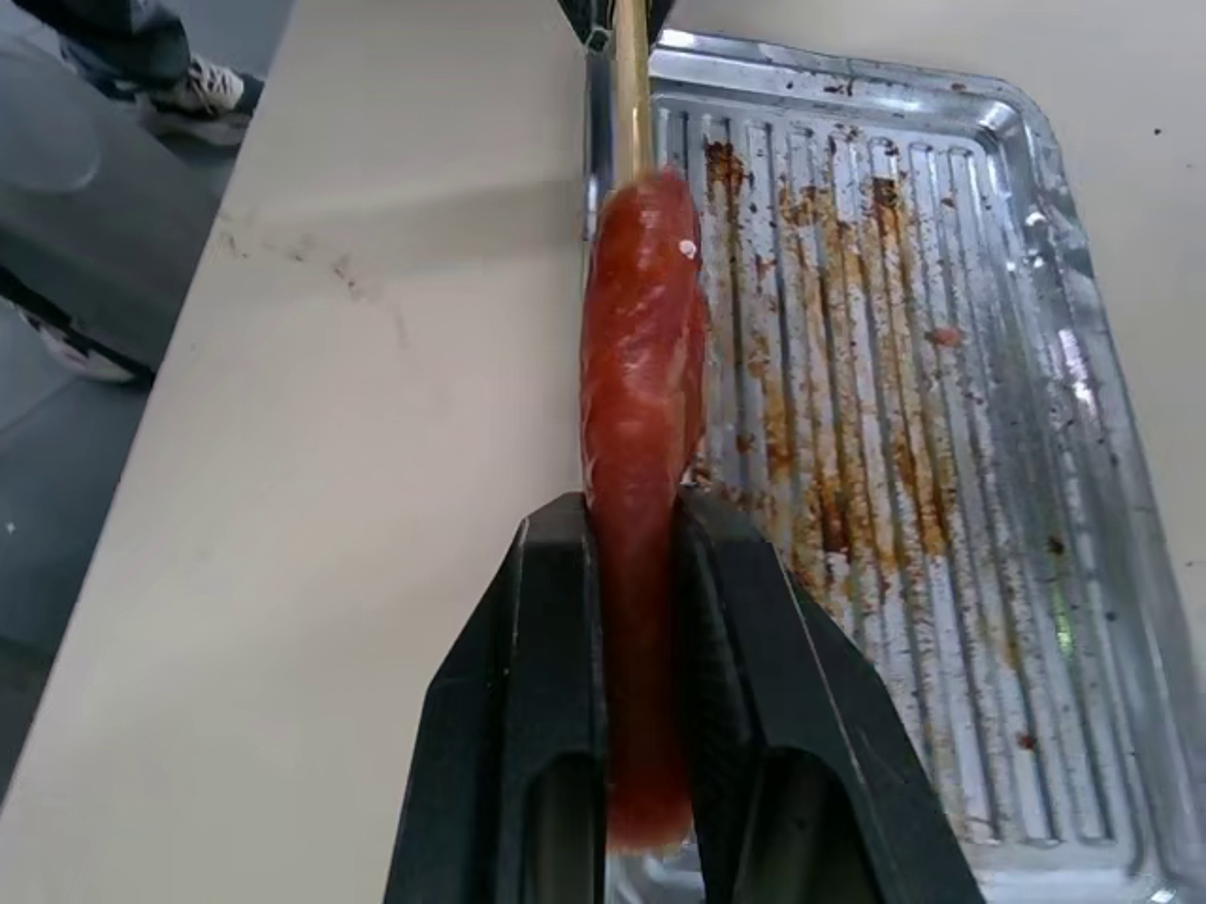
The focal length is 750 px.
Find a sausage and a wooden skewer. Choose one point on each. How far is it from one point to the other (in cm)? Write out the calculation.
Sausage: at (643, 319), depth ≈ 9.3 cm
Wooden skewer: at (634, 76), depth ≈ 11.5 cm
Difference across the image ≈ 4.2 cm
Depth difference = 11.5 - 9.3 = 2.2 cm
Straight-line distance = √(difference across the image² + depth difference²) = √(4.2² + 2.2²) = 4.7 cm
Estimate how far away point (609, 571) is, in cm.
8.2
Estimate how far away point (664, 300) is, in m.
0.094
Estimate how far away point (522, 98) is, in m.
0.211
